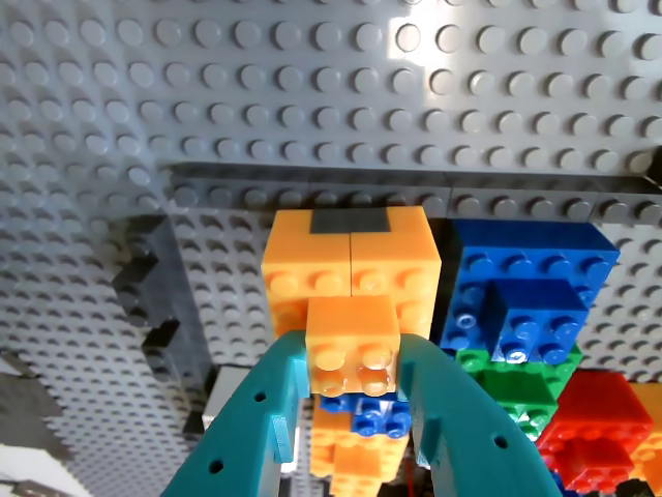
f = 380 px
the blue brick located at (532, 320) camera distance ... 8 cm
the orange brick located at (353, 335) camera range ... 7 cm
